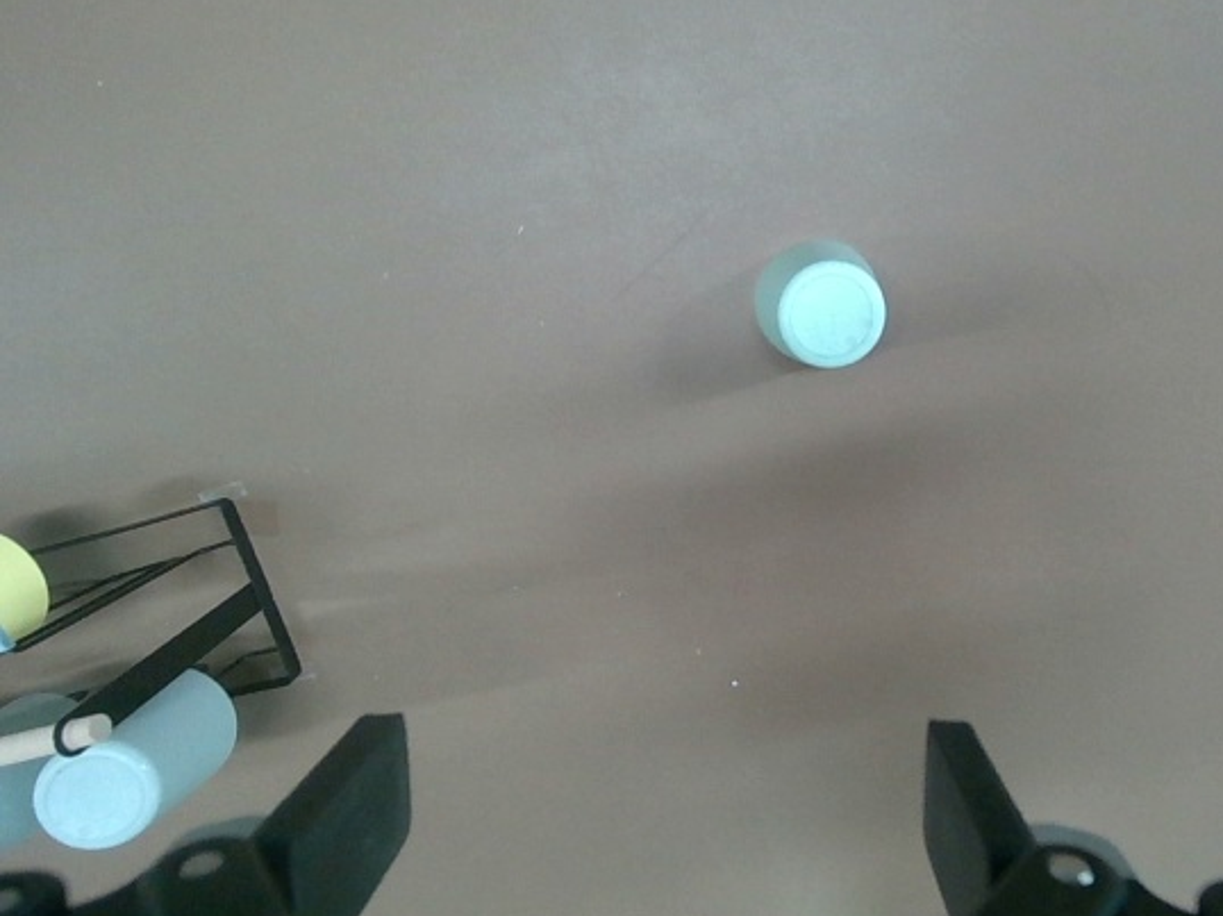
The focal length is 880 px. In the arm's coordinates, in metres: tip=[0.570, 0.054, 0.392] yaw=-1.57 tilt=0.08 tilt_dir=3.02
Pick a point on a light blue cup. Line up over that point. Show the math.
Light blue cup: at (103, 794)
Where the gripper would land: (715, 396)
Error right in the picture ≈ -0.303 m
Error up in the picture ≈ -0.169 m
Picture right, in the arm's axes = (cos(yaw), sin(yaw)) = (cos(-1.57), sin(-1.57)) = (0.001, -1.000)
Picture up, in the arm's axes = (-sin(yaw), cos(yaw)) = (1.000, 0.001)
Move = error right × picture right + error up × picture up = -0.303 × (0.001, -1.000) + (-0.169) × (1.000, 0.001) = (-0.169, 0.303) m
Goal = tip + move = (0.570, 0.054) + (-0.169, 0.303) = (0.401, 0.357) m
Length of the move = √((-0.169)² + 0.303²) = 0.347 m
Lined up before the move (within 0.02 m)? 0.347 ≥ 0.02, so no
